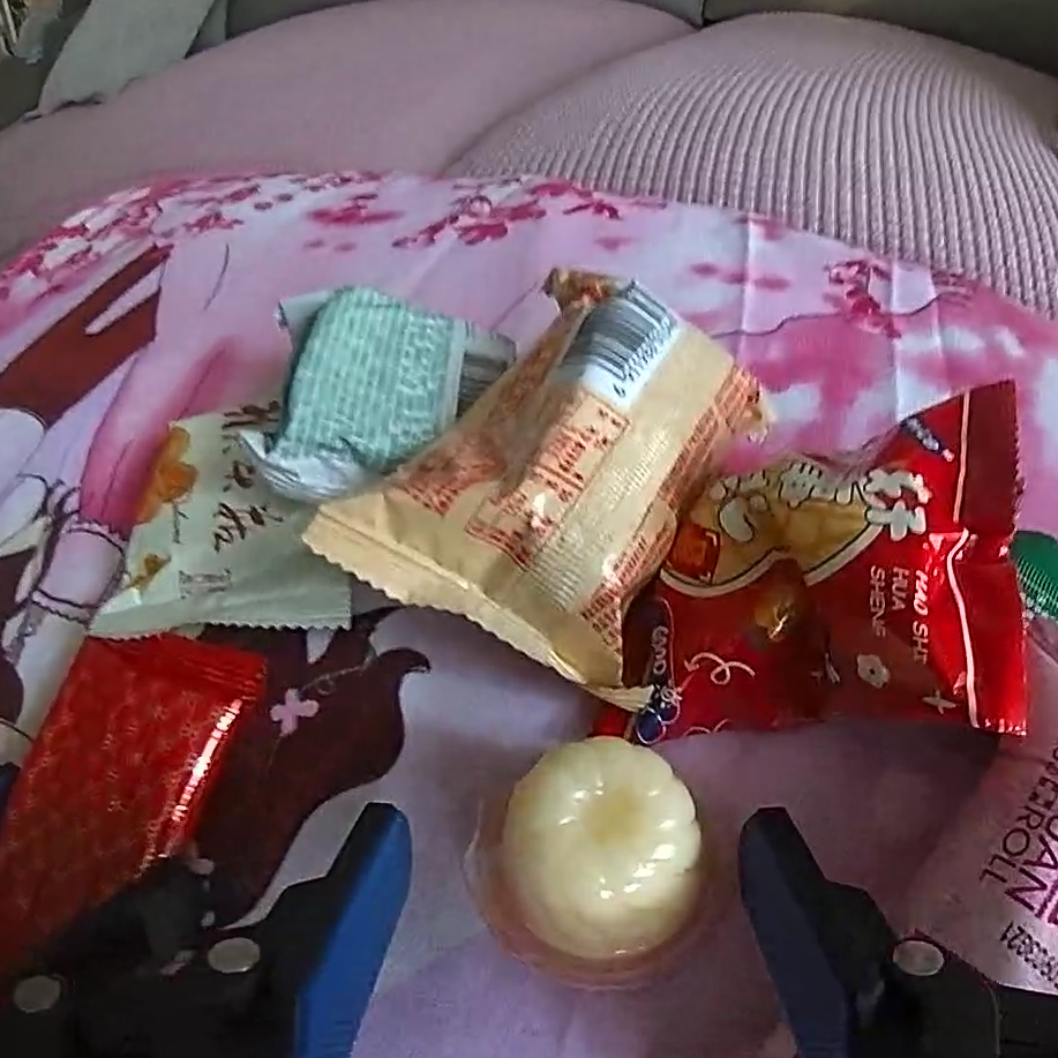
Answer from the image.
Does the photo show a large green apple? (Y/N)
N
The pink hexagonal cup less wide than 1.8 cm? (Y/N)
The camera can't see the pink hexagonal cup from here.
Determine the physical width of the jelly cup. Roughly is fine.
Maybe 3 cm.
